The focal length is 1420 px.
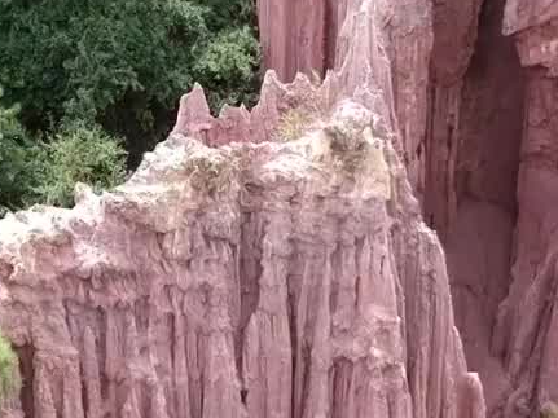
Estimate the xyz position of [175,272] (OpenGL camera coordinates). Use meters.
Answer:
(-0.94, -0.57, -12.83)

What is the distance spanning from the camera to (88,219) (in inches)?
493

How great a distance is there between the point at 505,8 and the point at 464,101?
2245mm

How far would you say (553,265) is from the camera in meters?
20.6

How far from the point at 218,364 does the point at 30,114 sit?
10506mm

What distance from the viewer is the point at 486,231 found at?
73.3ft

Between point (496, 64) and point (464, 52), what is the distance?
0.72 meters

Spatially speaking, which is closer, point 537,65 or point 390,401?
point 390,401

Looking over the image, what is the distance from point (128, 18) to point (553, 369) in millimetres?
8352

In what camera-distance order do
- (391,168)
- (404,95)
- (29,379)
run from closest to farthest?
(29,379) → (391,168) → (404,95)

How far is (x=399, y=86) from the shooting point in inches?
767

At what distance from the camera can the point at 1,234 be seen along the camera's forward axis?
12.6 meters

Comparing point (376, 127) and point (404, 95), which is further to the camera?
point (404, 95)

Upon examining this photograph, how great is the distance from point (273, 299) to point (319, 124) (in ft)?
5.79

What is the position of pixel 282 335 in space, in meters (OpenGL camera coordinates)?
(0.03, -1.20, -13.53)

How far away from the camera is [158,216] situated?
41.3 ft

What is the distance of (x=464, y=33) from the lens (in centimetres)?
2147

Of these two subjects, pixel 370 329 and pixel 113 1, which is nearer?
pixel 370 329

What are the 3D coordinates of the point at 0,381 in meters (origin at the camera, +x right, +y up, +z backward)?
(-2.34, -1.44, -11.95)

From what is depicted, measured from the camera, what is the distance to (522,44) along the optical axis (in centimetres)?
2009

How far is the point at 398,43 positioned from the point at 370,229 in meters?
6.09

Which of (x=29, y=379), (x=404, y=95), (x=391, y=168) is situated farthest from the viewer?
(x=404, y=95)

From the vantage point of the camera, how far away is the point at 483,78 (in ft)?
72.5
